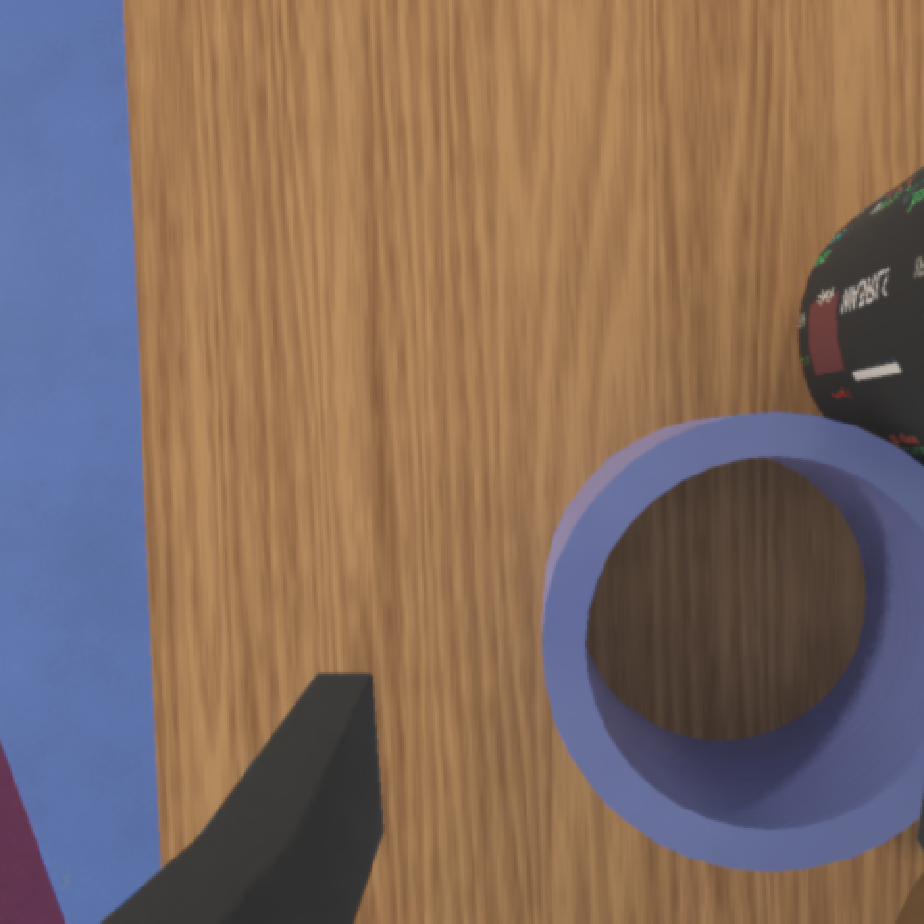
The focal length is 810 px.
the surface at [154, 701] left/right of gripper: Left
in-plane offset from the tool axis to the surface at [678, 205]: Right 0.017 m and up 0.072 m
lateral gap from the jaws to the roll of tape at [871, 713]: Right 0.060 m
approach-axis distance from the gripper tips to the roll of tape at [871, 713]: 0.079 m
the surface at [678, 205] along-axis offset from the gripper tips: 0.129 m
the surface at [154, 701] depth along approach from the gripper tips: 0.095 m
